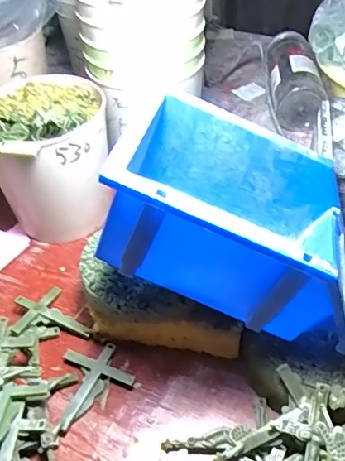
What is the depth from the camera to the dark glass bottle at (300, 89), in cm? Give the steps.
Edge pixels: (290, 31), (311, 131)
Real size parallel to the image plane ≈ 12.7 cm
Size in pixels = √((311 - 290)² + (131 - 31)²) = 102 px
Focal length ≈ 470 px
Depth = focal length · real size / size in pixels = 470 · 12.7 / 102 = 58.5 cm
